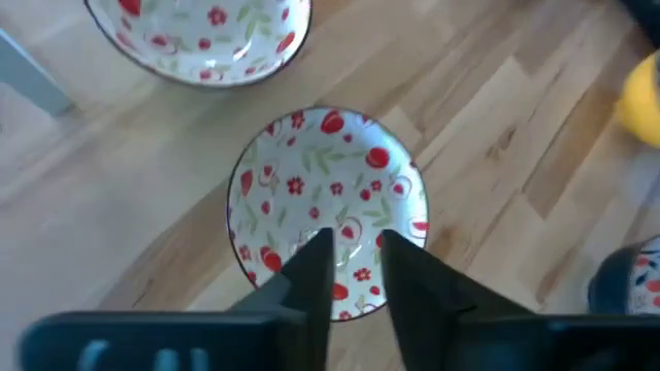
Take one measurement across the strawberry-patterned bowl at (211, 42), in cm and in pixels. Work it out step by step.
Actual size: about 9.8 cm
Edges: (112, 43), (302, 43)
Apparent size = 302 - 112 = 190 px
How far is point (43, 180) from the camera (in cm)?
19.2
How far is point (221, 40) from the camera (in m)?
0.230
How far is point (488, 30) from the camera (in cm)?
32.8
